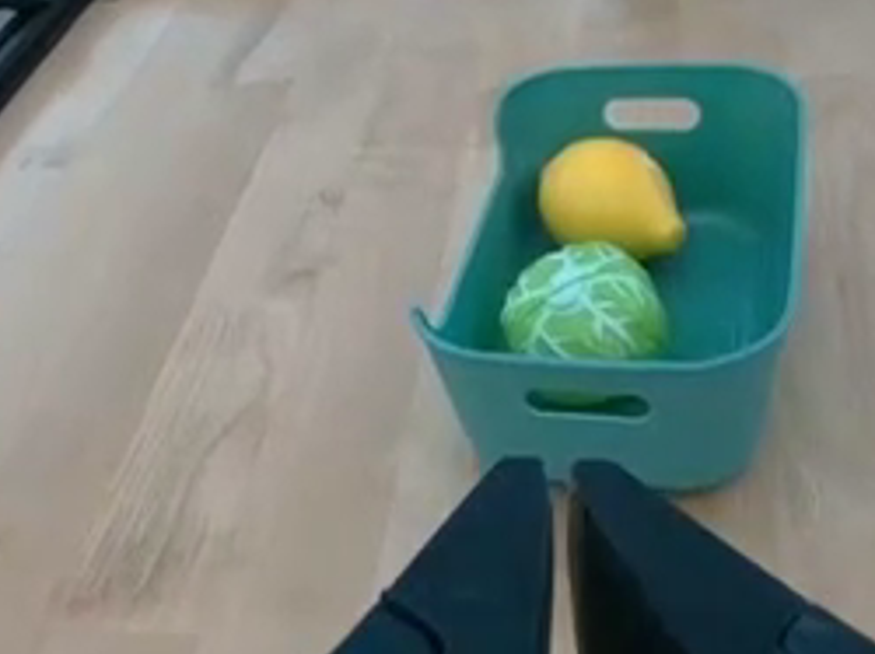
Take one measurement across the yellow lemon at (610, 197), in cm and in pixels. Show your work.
Real size: about 4.4 cm
Edges: (540, 197), (673, 197)
Size in pixels = 673 - 540 = 133 px
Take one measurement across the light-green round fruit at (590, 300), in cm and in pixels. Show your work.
Real size: about 4.4 cm
Edges: (509, 300), (659, 300)
Size in pixels = 659 - 509 = 150 px
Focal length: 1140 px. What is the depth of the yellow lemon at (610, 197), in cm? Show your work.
Depth = focal length * real size / size in pixels = 1140 * 4.4 / 133 = 37.7 cm
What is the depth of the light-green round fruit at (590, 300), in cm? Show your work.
Depth = focal length * real size / size in pixels = 1140 * 4.4 / 150 = 33.4 cm
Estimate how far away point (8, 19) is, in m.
0.65
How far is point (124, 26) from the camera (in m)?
0.64
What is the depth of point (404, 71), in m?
0.55
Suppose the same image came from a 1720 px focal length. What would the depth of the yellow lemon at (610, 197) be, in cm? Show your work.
Depth = focal length * real size / size in pixels = 1720 * 4.4 / 133 = 56.9 cm
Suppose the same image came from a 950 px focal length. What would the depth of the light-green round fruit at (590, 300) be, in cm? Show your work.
Depth = focal length * real size / size in pixels = 950 * 4.4 / 150 = 27.9 cm
